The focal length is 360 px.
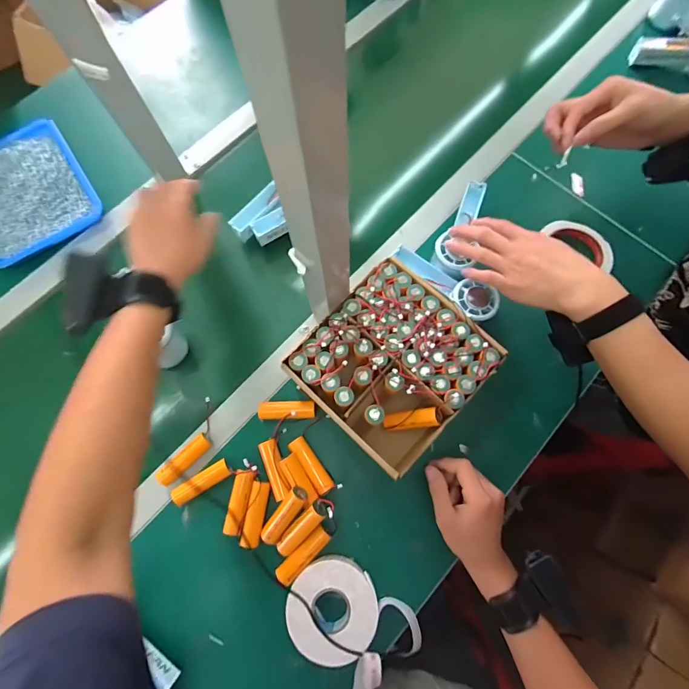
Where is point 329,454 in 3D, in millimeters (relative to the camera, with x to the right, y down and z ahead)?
(-20, 142, 458)

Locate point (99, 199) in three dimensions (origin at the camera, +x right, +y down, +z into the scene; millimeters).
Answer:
(-371, -220, 538)

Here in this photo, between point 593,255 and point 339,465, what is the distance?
474mm

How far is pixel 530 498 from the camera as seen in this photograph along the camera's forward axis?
1.133 m

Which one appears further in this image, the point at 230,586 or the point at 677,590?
the point at 677,590

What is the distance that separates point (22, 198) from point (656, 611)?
1.256 metres

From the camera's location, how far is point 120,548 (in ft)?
0.802

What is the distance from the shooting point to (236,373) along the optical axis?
0.529 metres

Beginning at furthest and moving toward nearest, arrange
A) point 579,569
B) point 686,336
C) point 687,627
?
point 579,569 → point 687,627 → point 686,336

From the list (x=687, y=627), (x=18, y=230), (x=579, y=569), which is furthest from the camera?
(x=579, y=569)

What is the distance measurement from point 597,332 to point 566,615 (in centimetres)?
72.8

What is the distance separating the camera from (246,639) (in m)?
0.415

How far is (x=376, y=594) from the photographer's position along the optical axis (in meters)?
0.408

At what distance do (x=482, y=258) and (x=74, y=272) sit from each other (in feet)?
1.343

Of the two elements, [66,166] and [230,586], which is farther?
[66,166]

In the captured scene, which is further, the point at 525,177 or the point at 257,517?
the point at 525,177

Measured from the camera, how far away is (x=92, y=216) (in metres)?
0.539

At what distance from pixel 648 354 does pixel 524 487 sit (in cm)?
97.4

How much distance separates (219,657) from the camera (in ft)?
1.298

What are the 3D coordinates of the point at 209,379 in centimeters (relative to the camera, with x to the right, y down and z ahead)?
(-19.1, 5.0, 50.5)

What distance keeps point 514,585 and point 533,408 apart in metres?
0.203

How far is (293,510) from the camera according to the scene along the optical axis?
398 millimetres

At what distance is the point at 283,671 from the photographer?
41.3 centimetres
